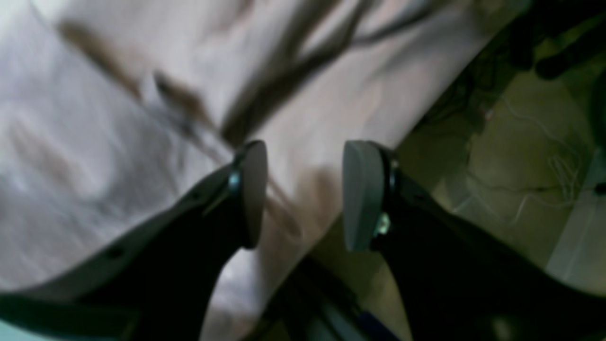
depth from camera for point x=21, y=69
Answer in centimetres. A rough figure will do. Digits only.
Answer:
13
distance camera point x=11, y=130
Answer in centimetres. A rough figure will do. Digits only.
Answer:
13
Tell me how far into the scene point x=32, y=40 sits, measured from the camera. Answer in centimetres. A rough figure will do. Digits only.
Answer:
14
